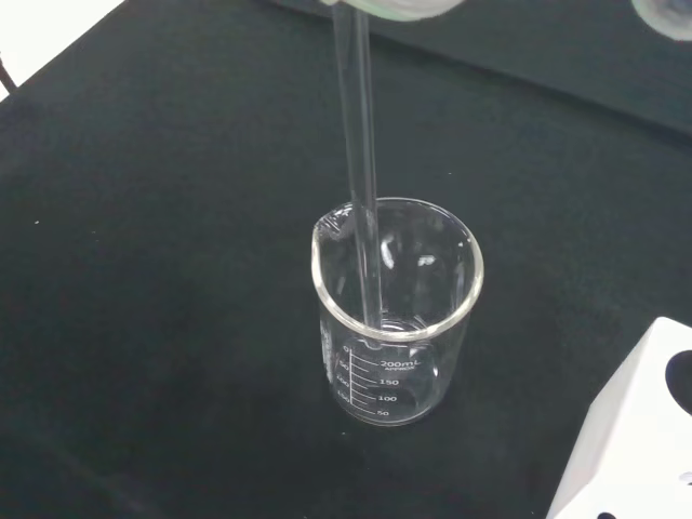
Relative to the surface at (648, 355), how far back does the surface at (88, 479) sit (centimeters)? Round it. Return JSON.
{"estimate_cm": 6}
